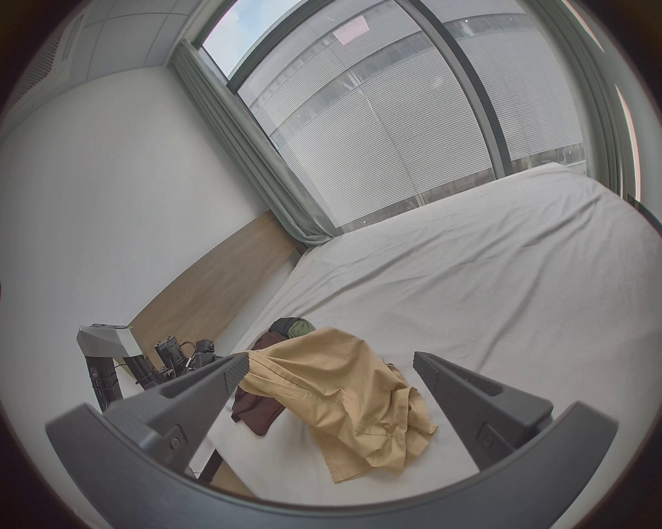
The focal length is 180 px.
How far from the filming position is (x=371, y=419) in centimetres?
25.2

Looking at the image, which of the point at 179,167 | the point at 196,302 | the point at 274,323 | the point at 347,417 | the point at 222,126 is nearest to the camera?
the point at 347,417

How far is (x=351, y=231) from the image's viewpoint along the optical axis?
1356mm

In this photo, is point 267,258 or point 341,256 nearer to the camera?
point 341,256

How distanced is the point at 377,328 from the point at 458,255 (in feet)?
1.230

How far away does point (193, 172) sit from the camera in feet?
3.247

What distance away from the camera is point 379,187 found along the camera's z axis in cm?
120.7

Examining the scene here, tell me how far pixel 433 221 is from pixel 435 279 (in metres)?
0.430

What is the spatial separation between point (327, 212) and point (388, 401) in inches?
54.90

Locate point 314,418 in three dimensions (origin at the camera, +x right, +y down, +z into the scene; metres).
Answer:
(-0.033, 0.302, 0.284)

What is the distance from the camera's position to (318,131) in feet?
3.634

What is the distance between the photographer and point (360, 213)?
4.492 ft

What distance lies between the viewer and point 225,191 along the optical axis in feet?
3.850

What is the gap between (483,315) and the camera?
0.332 m

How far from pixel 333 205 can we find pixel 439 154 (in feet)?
2.836

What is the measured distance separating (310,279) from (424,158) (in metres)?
1.075

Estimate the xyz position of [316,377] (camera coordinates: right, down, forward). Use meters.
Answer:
(-0.031, 0.233, 0.333)

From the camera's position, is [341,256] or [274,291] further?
[274,291]

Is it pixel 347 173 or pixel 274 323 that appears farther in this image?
pixel 347 173

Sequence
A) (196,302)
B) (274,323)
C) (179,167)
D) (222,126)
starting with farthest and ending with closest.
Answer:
(222,126)
(179,167)
(196,302)
(274,323)

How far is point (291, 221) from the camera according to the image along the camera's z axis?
1.371m

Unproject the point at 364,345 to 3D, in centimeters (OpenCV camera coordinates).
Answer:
(6.9, 16.9, 35.2)

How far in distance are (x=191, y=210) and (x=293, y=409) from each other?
4.053ft
